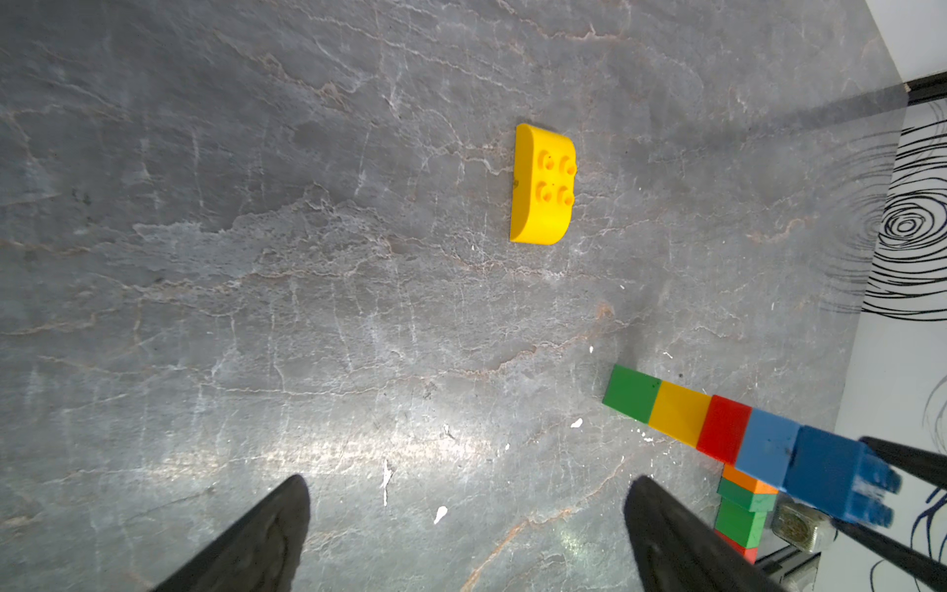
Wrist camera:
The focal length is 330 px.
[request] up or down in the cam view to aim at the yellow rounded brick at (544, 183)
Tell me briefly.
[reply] Up, in its own frame.
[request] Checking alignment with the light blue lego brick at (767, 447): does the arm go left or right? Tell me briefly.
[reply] The light blue lego brick at (767, 447)? right.
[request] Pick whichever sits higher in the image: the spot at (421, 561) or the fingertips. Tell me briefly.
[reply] The fingertips are higher in the image.
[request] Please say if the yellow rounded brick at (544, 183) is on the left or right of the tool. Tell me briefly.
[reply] Right for the yellow rounded brick at (544, 183).
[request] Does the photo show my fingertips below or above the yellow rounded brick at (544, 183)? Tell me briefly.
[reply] The fingertips appear below the yellow rounded brick at (544, 183) in the photo.
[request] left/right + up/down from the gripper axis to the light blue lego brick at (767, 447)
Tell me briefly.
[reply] Move 6.0 inches to the right and 2.0 inches down.
